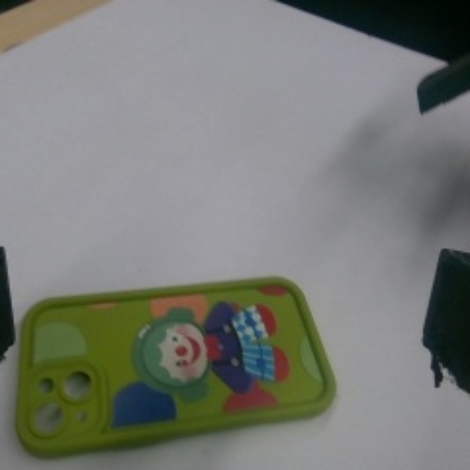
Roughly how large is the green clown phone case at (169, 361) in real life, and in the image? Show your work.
Actual span ≈ 14.6 cm
Edge pixels: (20, 382), (319, 340)
Apparent span = √((319 - 20)² + (382 - 340)²) = 302 px
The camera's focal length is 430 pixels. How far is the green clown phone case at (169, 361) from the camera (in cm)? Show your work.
Depth = focal length × actual span / apparent span = 430 × 14.6 / 302 = 20.8 cm
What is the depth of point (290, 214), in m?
0.288
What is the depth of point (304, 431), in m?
0.201
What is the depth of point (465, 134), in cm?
36.4
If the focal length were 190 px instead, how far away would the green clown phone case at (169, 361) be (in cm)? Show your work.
Depth = focal length × actual span / apparent span = 190 × 14.6 / 302 = 9.2 cm
